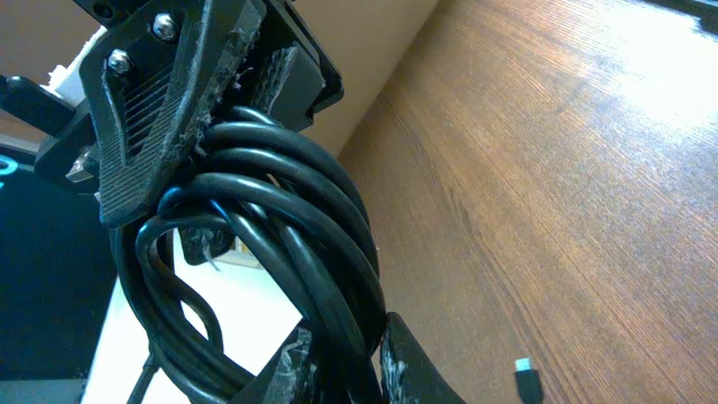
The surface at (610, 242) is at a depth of 14 inches.
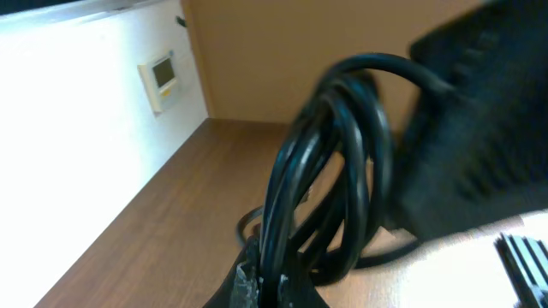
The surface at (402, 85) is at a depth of 29 inches.
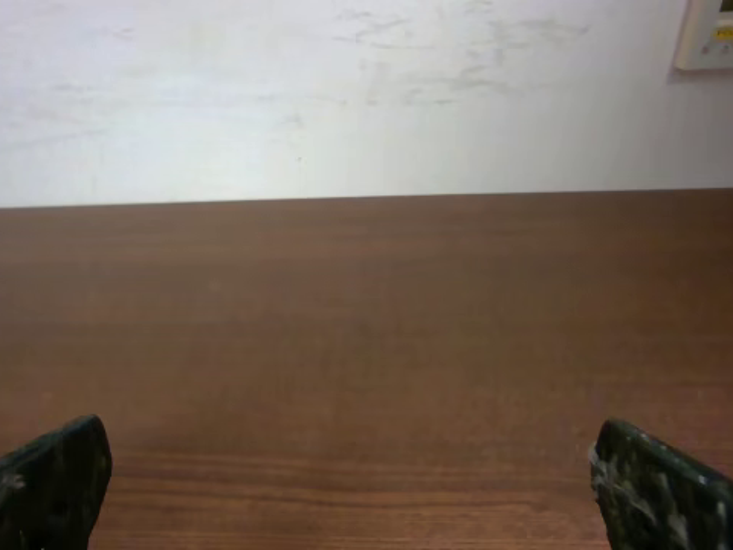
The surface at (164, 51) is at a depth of 21 inches.
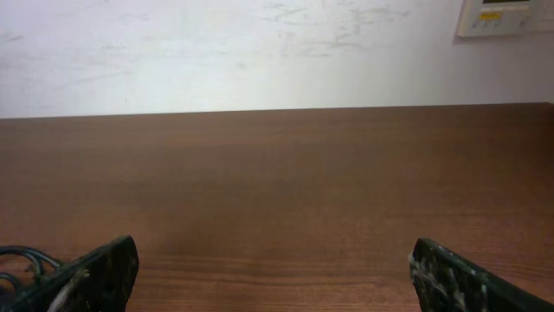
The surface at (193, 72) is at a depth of 23 inches.
